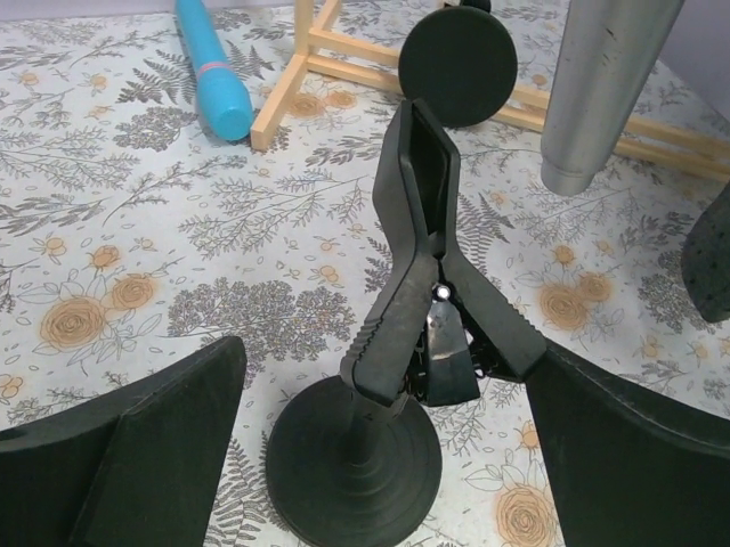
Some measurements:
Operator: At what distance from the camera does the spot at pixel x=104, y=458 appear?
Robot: 7.7 cm.
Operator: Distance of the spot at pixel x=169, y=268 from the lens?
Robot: 37.3 cm.
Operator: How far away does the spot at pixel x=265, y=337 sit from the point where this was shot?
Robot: 35.2 cm.
